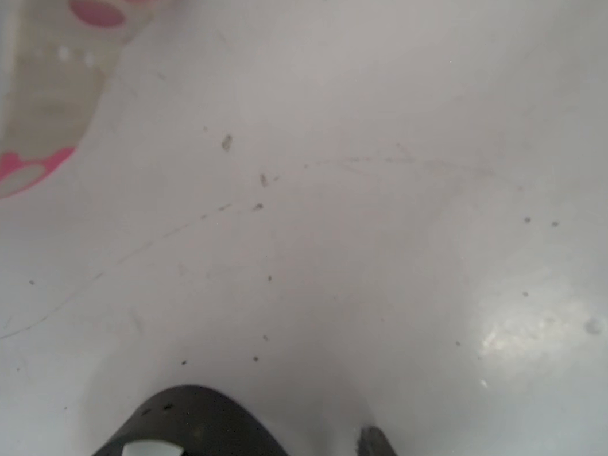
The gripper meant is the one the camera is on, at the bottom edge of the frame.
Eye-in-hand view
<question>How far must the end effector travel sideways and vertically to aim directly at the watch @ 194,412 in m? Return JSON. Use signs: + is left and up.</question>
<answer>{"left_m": 0.025, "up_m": 0.010}</answer>
